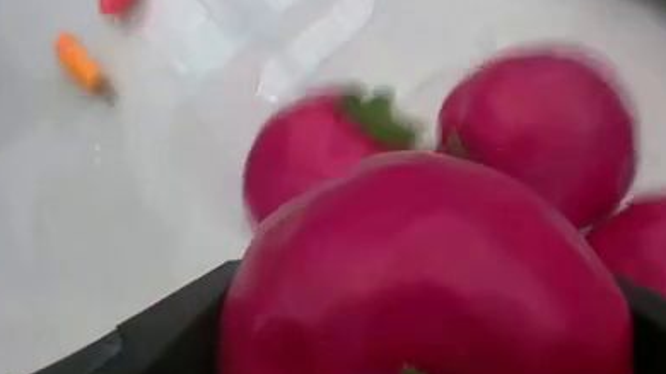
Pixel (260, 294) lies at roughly 7.5 cm from the camera.
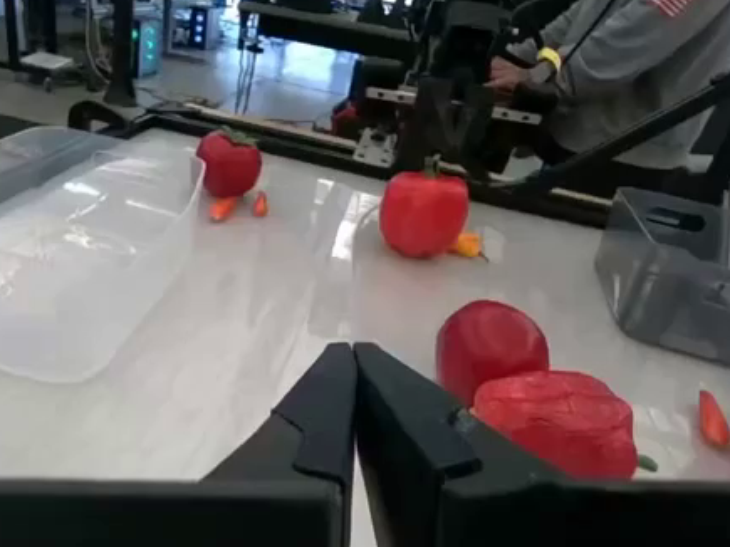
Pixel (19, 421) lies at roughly 25.1 cm from the camera.
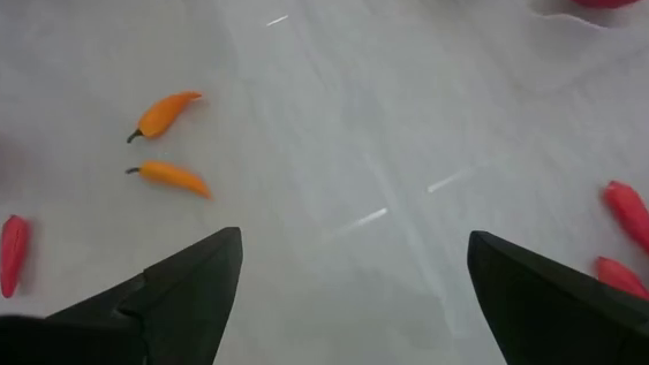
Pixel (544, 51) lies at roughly 28.0 cm from the camera.
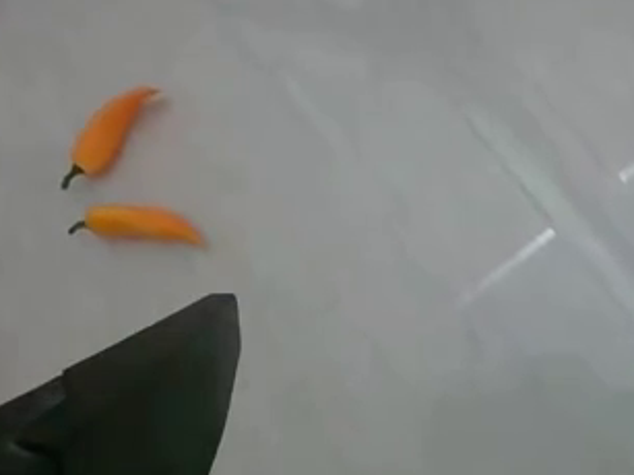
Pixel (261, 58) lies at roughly 32.9 cm from the camera.
